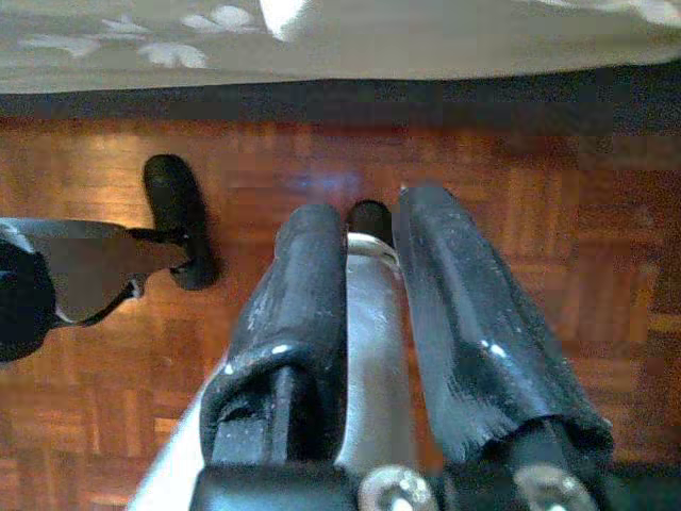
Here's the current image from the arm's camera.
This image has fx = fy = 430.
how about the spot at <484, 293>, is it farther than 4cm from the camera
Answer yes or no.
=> yes
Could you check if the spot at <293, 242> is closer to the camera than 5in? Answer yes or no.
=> yes
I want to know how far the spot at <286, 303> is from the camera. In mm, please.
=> 62mm
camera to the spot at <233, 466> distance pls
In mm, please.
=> 53mm
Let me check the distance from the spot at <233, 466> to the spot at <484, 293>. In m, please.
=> 0.042m
